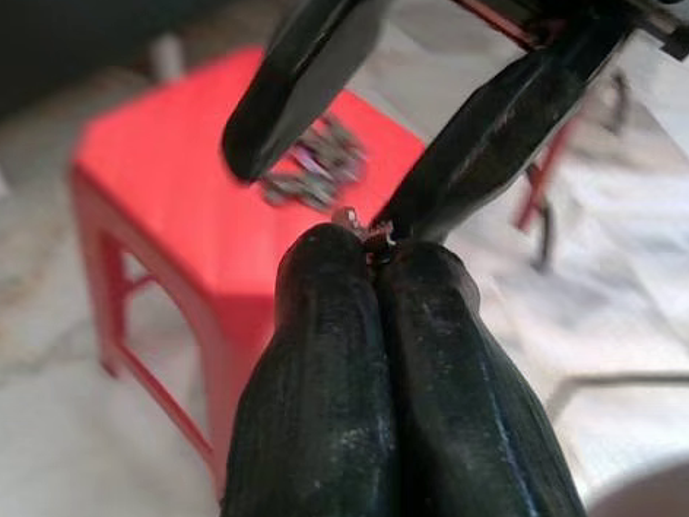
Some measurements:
camera-nearest of pixel 574,212 and pixel 155,158 ... Pixel 155,158
pixel 6,485 z distance from camera ... 77.8 centimetres
pixel 0,400 distance from pixel 362,167 ... 64.9 centimetres
pixel 362,167 distance from viewpoint ... 52.4 centimetres
pixel 127,437 vs pixel 575,323 farther ... Pixel 575,323
camera depth of pixel 0,400 ... 82.8 centimetres
Distance (pixel 155,158, pixel 574,212) ... 86.3 centimetres
